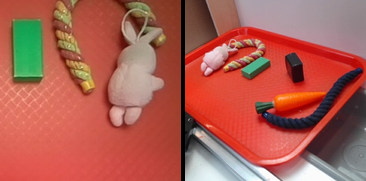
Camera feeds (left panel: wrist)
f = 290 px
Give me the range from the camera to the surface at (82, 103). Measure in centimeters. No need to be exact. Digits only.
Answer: 30
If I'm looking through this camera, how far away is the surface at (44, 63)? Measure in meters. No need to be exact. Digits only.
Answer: 0.30
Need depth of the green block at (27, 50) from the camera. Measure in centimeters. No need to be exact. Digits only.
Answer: 29
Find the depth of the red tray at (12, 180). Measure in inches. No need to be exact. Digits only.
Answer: 11
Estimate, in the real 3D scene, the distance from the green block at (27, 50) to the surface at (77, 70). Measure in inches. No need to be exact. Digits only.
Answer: 2
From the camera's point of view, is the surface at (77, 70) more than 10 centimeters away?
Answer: yes
